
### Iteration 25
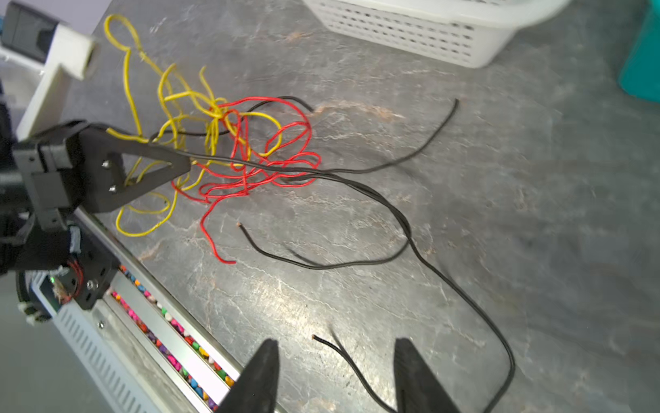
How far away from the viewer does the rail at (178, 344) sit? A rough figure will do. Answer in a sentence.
The distance from the camera to the rail at (178, 344) comes out to 324 mm.

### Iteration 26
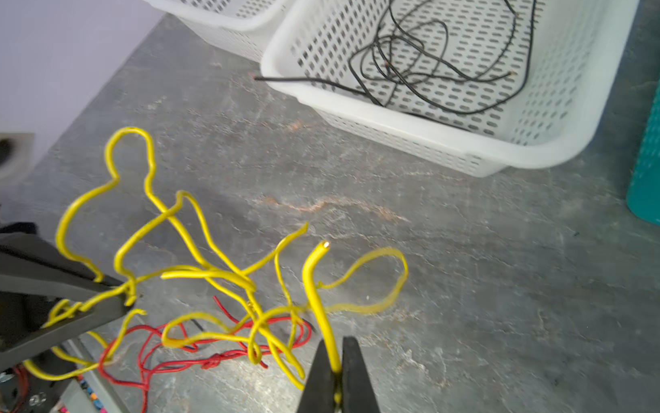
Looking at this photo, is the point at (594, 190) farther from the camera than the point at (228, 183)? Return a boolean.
False
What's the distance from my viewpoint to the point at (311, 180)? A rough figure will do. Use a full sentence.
Relative to the camera, the point at (311, 180) sits at a depth of 322 mm.
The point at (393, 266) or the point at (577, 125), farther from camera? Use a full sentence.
Between the point at (393, 266) and the point at (577, 125), the greater distance from the camera belongs to the point at (393, 266).
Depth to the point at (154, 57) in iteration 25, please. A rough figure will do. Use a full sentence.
The point at (154, 57) in iteration 25 appears at a camera distance of 436 mm.
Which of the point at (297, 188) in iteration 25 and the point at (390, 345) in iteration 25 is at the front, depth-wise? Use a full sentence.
Of the point at (390, 345) in iteration 25 and the point at (297, 188) in iteration 25, the one nearer the lens is the point at (390, 345) in iteration 25.
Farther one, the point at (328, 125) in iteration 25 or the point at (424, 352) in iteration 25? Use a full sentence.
Of the point at (328, 125) in iteration 25 and the point at (424, 352) in iteration 25, the one sitting further away is the point at (328, 125) in iteration 25.
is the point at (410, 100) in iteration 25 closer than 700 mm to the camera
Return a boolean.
True
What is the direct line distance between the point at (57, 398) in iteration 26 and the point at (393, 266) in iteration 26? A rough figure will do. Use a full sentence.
Measured point to point, the point at (57, 398) in iteration 26 and the point at (393, 266) in iteration 26 are 396 mm apart.
